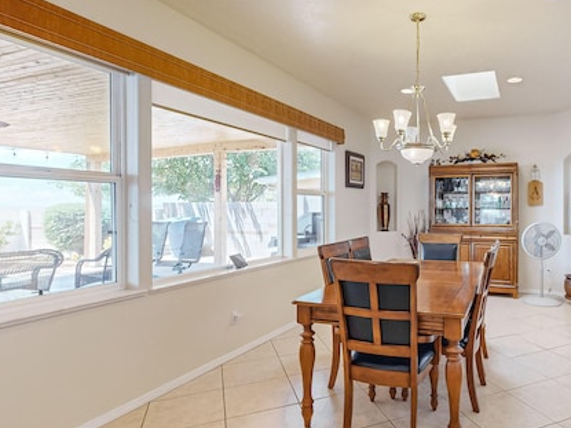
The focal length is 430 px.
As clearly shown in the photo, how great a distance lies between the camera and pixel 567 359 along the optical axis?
10.9ft

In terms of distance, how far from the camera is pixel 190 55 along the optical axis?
10.2 feet

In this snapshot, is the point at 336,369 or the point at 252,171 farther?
the point at 252,171

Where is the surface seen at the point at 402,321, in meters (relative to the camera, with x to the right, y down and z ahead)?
(0.56, 0.52, 2.06)

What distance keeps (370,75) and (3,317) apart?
3552mm

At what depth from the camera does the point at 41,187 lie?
2.38 metres

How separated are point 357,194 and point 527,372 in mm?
3304

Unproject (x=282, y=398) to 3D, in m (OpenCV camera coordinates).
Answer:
(-0.01, 1.18, 2.81)

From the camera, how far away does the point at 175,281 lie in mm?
3157

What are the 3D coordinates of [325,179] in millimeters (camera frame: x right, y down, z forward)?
(496, -422, 5293)

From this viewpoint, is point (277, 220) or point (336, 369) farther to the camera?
point (277, 220)

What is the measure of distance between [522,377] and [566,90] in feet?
11.0

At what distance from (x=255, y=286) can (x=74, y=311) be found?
1.72 meters

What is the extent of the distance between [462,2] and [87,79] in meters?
2.34

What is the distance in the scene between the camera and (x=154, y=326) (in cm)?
287

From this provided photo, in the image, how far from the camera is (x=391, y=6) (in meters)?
2.76

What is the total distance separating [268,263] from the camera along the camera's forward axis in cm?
411

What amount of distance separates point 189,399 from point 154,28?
7.80ft

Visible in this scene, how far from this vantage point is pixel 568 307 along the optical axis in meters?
5.11

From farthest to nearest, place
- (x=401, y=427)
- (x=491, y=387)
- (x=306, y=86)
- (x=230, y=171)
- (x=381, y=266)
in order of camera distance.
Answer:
(x=306, y=86)
(x=230, y=171)
(x=491, y=387)
(x=401, y=427)
(x=381, y=266)

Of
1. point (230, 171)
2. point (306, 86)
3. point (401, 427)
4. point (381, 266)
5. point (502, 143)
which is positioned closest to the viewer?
point (381, 266)

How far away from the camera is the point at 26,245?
7.61 feet

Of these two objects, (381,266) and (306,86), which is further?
(306,86)
